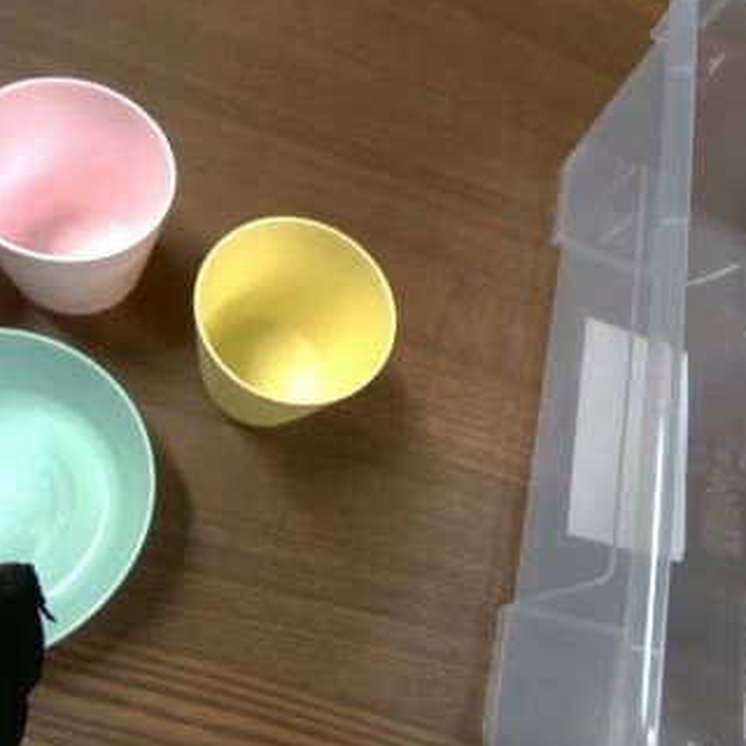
the yellow cup near (297,318) horizontal side vs hand ... left
alignment offset from the gripper axis to the pink cup near (59,150) ... left: 0.14 meters, up: 0.00 meters
forward reach from the fingertips to the yellow cup near (297,318) ... 0.25 meters
remaining fingertip advance to the pink cup near (59,150) ... 0.24 meters
